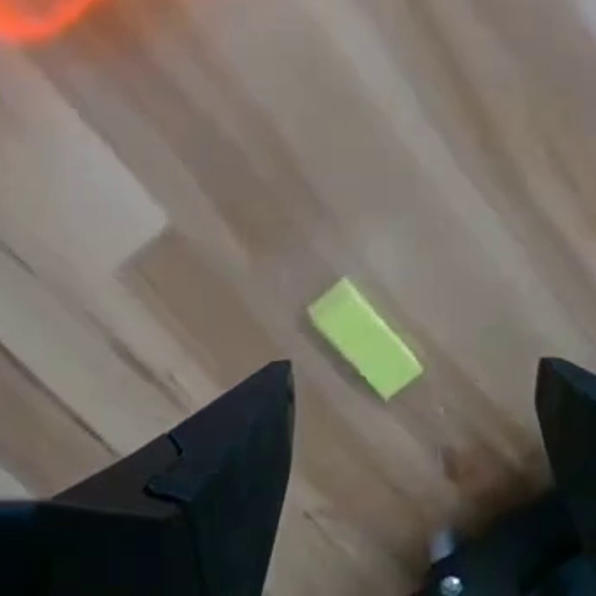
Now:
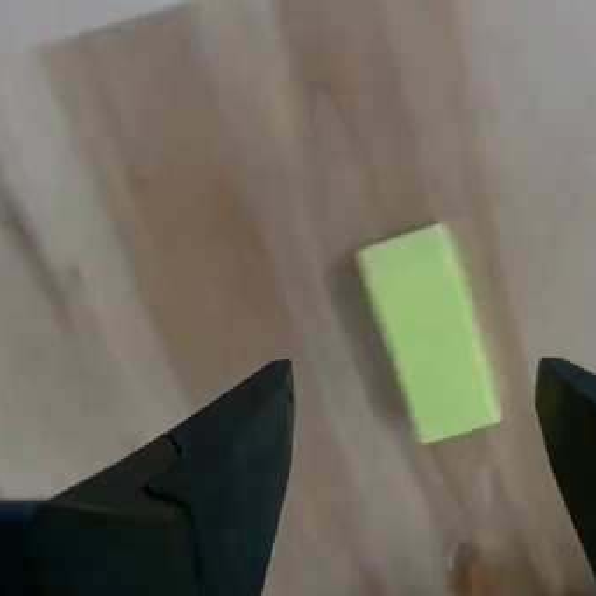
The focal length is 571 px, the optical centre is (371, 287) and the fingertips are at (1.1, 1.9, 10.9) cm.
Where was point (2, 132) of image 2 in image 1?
[109, 315]
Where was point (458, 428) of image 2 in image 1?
[402, 382]
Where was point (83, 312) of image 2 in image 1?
[181, 393]
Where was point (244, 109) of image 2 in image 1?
[219, 262]
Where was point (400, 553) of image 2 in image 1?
[410, 467]
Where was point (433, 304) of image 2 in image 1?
[357, 321]
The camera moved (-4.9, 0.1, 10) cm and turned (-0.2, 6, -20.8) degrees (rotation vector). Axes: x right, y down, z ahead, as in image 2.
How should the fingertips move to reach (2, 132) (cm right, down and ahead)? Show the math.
In image 1: (109, 315)
Lens distortion: small
Without the rotation = (109, 315) rotated by (0.2, -6, 20.8) degrees = (42, 203)
Disparity in y = 203 − 132 = 71 px
Pixels from centre = 203 − 287 = -84 px
Depth = (focal length × move down − pixels from centre × move ahead) ÷ disparity = (571 × 0.1 − (-84) × 10) ÷ 71 = (57.1 − (-840)) ÷ 71 = 897.1 ÷ 71 = 12.6 cm
Right of the camera ≈ -8.3 cm
Down from the camera ≈ -3.5 cm
From the fingertips = (right, down, depth) − fingertips = (-8.3, -3.5, 12.6) − (1.1, 1.9, 10.9) = (-9.4, -5.4, 1.7) cm
Would the fingertips close on that exact spot? no
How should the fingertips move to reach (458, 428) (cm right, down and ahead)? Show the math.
In image 1: (402, 382)
Lens distortion: small
Without the rotation = (402, 382) rotated by (0.2, -6, 20.8) degrees = (308, 374)
Disparity in x = 308 − 458 = -150 px
Pixels from centre = 308 − 371 = -63 px
Depth = (focal length × move right − pixels from centre × move ahead) ÷ disparity = (571 × (-4.9) − (-63) × 10) ÷ (-150) = (-2797.9 − (-630)) ÷ (-150) = -2167.9 ÷ (-150) = 14.5 cm
Right of the camera = (x − centre x) × depth ÷ focal length = (458 − 371) × 14.5 ÷ 571 = 2.2 cm
Down from the camera = (y − centre y) × depth ÷ focal length = (428 − 287) × 14.5 ÷ 571 = 3.6 cm
From the fingertips = (right, down, depth) − fingertips = (2.2, 3.6, 14.5) − (1.1, 1.9, 10.9) = (1.1, 1.7, 3.6) cm
Would the fingertips close on that exact spot? no
